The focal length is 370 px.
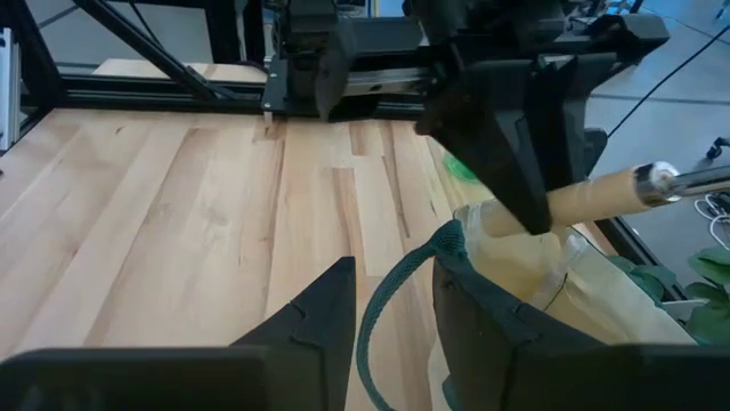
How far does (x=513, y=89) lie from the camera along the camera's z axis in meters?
0.159

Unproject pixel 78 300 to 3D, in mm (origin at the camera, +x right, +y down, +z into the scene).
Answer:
(-243, 80, 313)

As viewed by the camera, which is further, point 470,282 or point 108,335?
point 108,335

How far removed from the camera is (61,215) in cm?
38.1

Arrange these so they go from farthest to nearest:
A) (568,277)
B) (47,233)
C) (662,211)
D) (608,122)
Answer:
(608,122)
(662,211)
(47,233)
(568,277)

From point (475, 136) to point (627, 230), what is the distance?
35.6cm

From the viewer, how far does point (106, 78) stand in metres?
0.562

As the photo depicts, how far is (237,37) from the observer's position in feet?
3.228

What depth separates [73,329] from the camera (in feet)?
0.967

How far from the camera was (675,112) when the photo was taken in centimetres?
269.6

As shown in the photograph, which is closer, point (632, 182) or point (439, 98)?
point (632, 182)

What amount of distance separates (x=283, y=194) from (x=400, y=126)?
241mm

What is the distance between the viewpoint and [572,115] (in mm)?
176

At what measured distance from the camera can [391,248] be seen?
393 millimetres

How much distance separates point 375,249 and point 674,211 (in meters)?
2.169

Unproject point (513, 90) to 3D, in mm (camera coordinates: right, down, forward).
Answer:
(66, -50, 159)

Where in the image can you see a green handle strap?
[392, 284]

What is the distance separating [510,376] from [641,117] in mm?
3286
